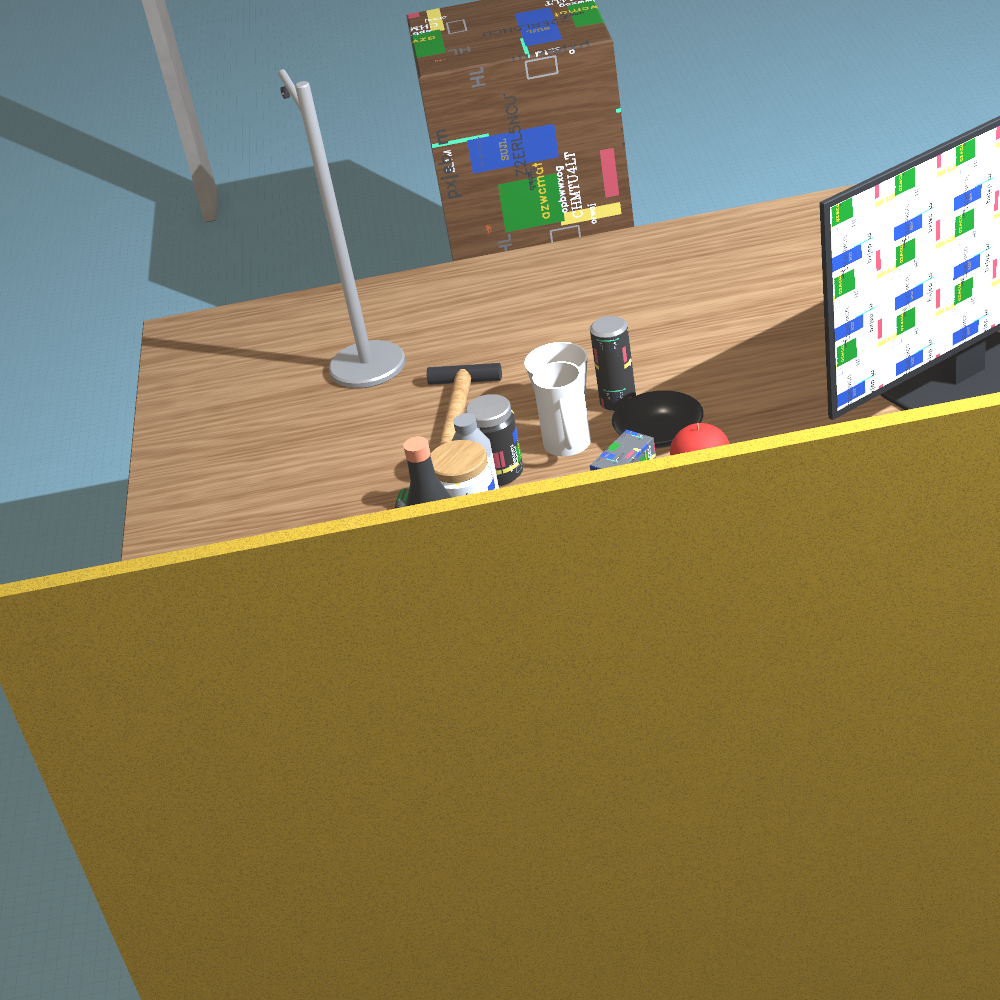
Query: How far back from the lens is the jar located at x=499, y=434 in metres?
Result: 2.32
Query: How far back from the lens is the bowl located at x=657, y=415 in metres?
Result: 2.44
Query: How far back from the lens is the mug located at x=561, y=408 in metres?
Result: 2.33
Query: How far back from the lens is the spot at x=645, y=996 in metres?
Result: 2.18
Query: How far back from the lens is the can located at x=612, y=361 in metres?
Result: 2.41
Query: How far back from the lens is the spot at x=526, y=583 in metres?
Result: 1.76
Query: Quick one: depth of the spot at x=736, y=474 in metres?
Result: 1.71
